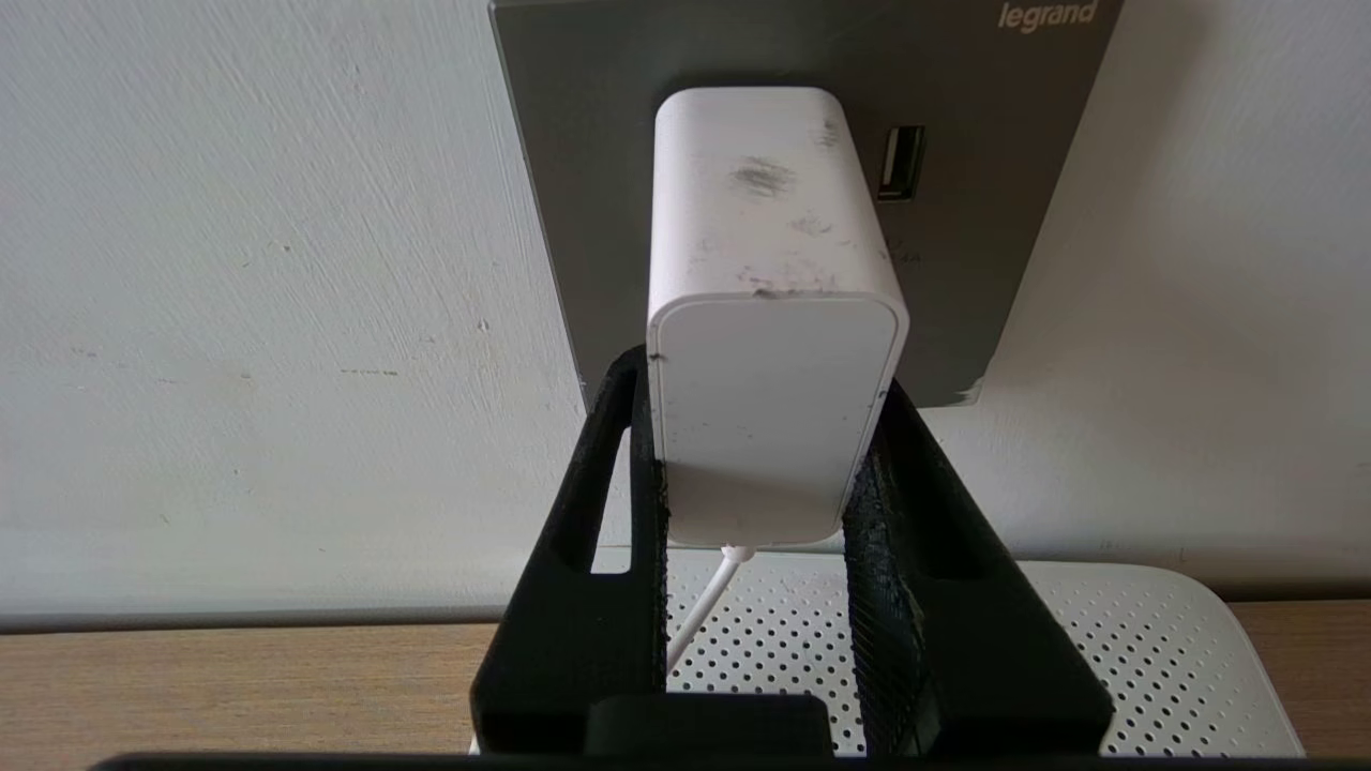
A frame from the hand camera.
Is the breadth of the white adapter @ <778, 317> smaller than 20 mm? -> no
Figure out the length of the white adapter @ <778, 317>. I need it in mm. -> 74
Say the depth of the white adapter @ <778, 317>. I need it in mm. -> 82
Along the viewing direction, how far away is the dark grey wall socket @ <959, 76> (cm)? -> 10.8
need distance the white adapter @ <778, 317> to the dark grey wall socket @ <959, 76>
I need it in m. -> 0.059
